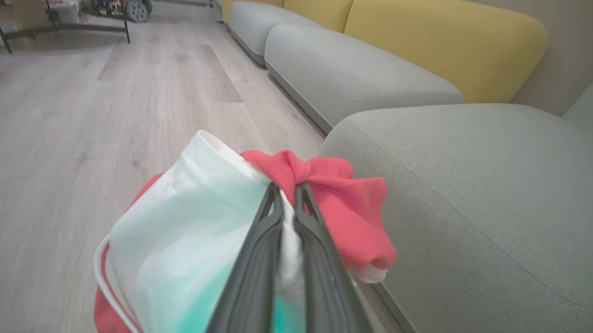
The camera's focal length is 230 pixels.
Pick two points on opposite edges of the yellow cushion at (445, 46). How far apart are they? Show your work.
True size ≈ 113.2 cm
Endpoints: (346, 25), (535, 66)
Size in the image = √((535 − 346)² + (66 − 25)²) = 193 px
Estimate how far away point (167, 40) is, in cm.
192.5
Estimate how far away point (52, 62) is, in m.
1.257
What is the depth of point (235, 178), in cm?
10.9
